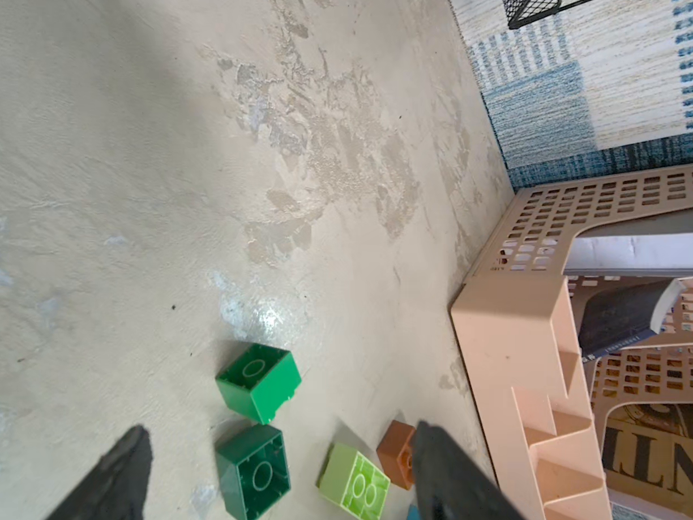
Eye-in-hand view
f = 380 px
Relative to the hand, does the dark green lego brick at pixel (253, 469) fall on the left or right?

Left, judging by the image.

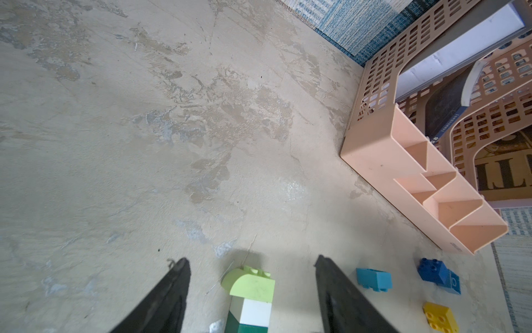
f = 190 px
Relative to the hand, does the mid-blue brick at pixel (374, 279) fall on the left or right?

Right, judging by the image.

